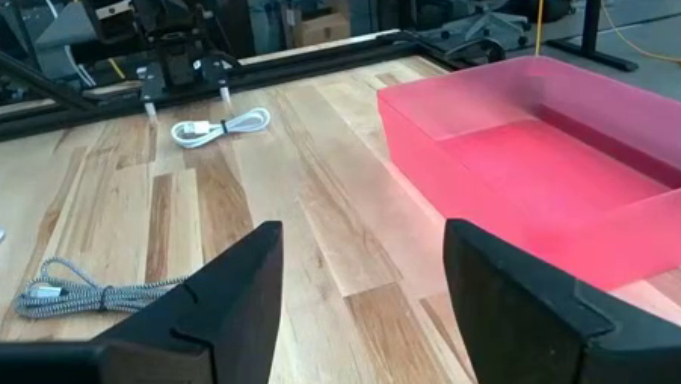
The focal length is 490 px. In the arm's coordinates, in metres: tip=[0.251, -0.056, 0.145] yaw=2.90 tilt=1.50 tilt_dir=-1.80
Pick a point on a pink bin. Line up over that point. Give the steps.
Pink bin: pixel (586, 177)
Going straight down, the gripper lands: below the image
Error right in the image ≈ 0.198 m
Error up in the image ≈ 0.282 m
Image right, in the arm's axes = (cos(yaw), sin(yaw)) = (cos(2.90), sin(2.90)) = (-0.971, 0.239)
Image up, in the arm's axes = (-sin(yaw), cos(yaw)) = (-0.239, -0.971)
Move = error right · image right + error up · image up = 0.198 · (-0.971, 0.239) + 0.282 · (-0.239, -0.971) = (-0.260, -0.226) m
New position = tip + move = (0.251, -0.056) + (-0.260, -0.226) = (-0.009, -0.282) m
Distance to move = √((-0.260)² + (-0.226)²) = 0.344 m
Lined up already (within 0.02 m)? 0.344 ≥ 0.02, so no
